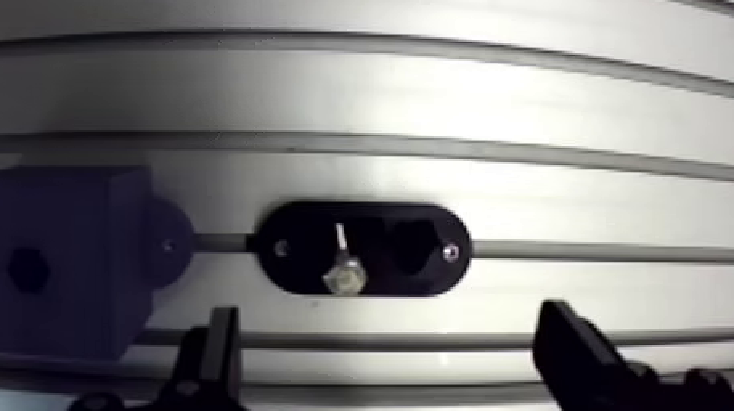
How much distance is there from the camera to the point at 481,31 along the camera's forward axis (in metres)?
0.30

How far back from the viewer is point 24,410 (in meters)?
0.28

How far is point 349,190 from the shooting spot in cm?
30.0

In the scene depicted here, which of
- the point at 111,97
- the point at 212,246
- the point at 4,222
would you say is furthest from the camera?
the point at 212,246

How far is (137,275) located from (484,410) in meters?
0.19

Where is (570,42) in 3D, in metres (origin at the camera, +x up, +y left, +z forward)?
(0.086, -0.109, 0.307)

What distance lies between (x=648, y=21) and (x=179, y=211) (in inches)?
10.74

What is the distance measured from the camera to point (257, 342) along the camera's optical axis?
0.31 m

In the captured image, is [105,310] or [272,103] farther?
[272,103]

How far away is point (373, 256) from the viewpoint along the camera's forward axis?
280 millimetres

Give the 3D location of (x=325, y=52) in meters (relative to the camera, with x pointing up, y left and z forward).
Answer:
(0.074, 0.019, 0.291)

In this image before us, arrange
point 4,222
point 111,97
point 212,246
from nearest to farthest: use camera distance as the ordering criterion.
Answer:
point 4,222, point 111,97, point 212,246

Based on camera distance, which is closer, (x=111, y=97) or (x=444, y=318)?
(x=111, y=97)

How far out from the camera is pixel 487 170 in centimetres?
30.8

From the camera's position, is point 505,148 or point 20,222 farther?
point 505,148

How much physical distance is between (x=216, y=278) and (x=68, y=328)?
0.09 metres

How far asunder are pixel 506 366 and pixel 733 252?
0.557 feet

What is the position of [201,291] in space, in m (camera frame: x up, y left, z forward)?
(-0.043, 0.082, 0.297)

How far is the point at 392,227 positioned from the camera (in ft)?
0.95

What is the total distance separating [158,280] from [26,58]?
0.13 metres

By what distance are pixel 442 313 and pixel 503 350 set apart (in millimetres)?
43

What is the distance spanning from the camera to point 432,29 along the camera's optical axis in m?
0.30

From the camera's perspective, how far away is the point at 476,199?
1.014ft
